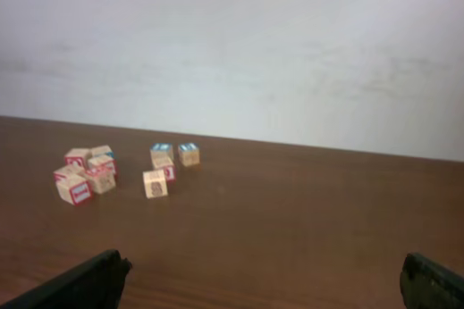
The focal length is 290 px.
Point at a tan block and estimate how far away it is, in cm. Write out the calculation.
Pixel: (153, 177)
Edges: (152, 170), (157, 197)
Apparent span = sqrt((157 - 152)^2 + (197 - 170)^2) = 27 px
True span: about 4.1 cm
Depth = focal length * true span / apparent span = 290 * 4.1 / 27 = 44.0 cm
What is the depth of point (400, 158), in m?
0.604
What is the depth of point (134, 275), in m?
0.315
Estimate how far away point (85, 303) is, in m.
0.075
